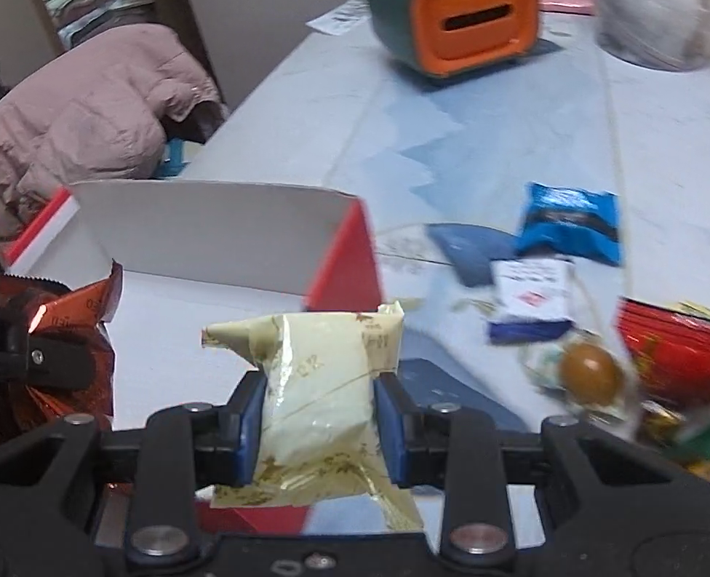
Input: Along the viewing direction, how far away is the orange-green holder? Measure in cm. Write "n/a" for anything that's not in the picture.
Output: about 57.3 centimetres
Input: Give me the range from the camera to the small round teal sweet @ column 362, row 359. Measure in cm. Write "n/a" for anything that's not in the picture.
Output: n/a
Input: Which of the two, the surface at column 495, row 265 or the surface at column 157, row 514, is further from the camera?
Output: the surface at column 495, row 265
Input: At which pixel can you see a brown packet, and how far away, in cm? Write "n/a" for anything that's not in the picture.
Output: column 64, row 322, 20.0 centimetres
Input: How far is the surface at column 270, row 16 from where the picture was taken? Measure in cm.
Output: about 115.7 centimetres
Input: Locate a blue packet with one point. Write "n/a" for anything that's not in the picture.
Output: column 569, row 220
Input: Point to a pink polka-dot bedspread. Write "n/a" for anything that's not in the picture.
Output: n/a
Input: Point to a red bag. Write "n/a" for anything that's not in the picture.
Output: column 697, row 351
